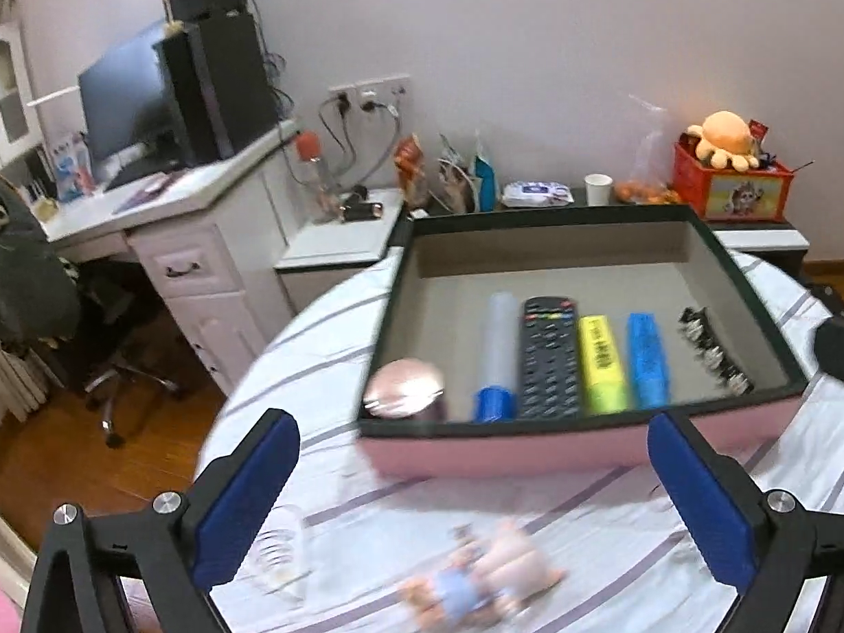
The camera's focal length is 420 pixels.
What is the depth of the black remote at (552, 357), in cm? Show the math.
Physical span ≈ 4.1 cm
Edge pixels: (521, 357), (578, 358)
Span in pixels = √((578 - 521)² + (358 - 357)²) = 57 px
Distance from the camera = focal length · physical span / span in pixels = 420 · 4.1 / 57 = 30.2 cm
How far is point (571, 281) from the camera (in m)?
0.39
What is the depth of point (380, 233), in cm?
108.9
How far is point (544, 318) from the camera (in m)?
0.33
